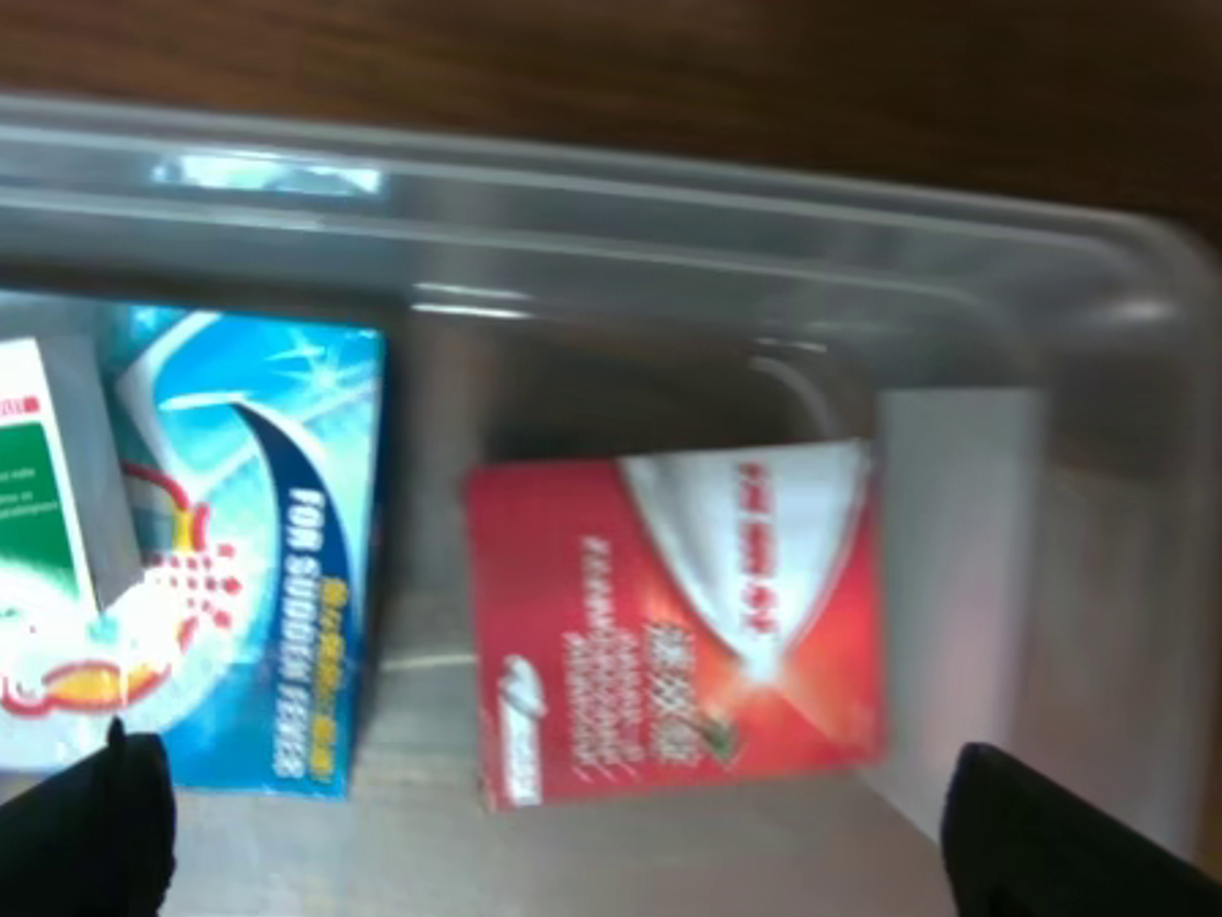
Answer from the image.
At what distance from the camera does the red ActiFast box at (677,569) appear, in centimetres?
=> 18.1 centimetres
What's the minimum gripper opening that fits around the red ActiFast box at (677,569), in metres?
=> 0.085 metres
